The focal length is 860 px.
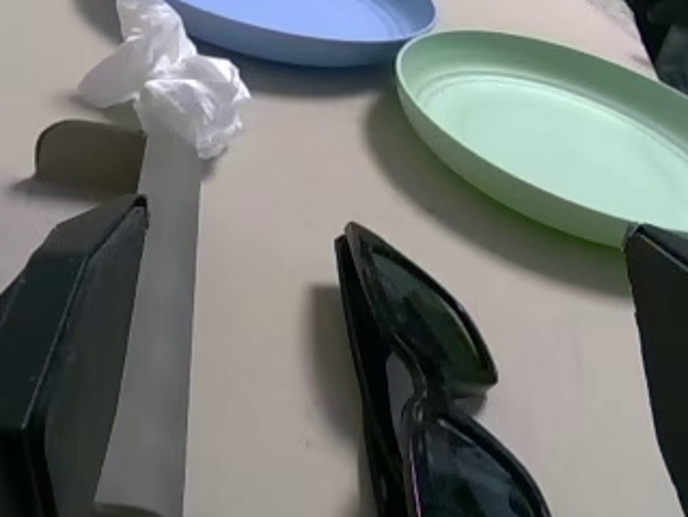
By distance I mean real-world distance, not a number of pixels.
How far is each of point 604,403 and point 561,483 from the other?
1.84 inches

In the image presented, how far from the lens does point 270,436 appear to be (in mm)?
238

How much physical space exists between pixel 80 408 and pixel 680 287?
75 millimetres

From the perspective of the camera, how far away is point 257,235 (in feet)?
1.036

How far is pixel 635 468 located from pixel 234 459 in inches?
4.96

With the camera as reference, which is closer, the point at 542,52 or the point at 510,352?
the point at 510,352

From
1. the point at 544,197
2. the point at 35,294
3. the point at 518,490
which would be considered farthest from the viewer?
the point at 544,197

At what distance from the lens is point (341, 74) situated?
448mm

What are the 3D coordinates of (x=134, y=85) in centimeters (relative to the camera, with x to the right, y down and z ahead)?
(-8.7, -7.3, 34.6)

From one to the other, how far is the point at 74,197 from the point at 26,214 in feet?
0.064

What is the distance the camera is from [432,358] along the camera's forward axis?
251 millimetres

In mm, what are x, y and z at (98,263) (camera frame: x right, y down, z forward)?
(-30, 1, 101)

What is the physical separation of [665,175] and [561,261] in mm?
127

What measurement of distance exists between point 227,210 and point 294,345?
76 millimetres

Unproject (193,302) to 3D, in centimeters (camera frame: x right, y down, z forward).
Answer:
(-4.5, 1.3, 25.0)

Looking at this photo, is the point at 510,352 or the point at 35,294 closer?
the point at 35,294

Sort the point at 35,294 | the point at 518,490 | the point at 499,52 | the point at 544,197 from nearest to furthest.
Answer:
the point at 35,294 → the point at 518,490 → the point at 544,197 → the point at 499,52

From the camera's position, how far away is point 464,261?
0.341 meters

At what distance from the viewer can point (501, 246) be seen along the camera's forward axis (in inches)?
14.03

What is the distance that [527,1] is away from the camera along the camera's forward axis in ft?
2.152

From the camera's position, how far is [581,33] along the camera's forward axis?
0.615m

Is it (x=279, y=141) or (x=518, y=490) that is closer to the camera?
(x=518, y=490)

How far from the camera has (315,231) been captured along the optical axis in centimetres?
32.9
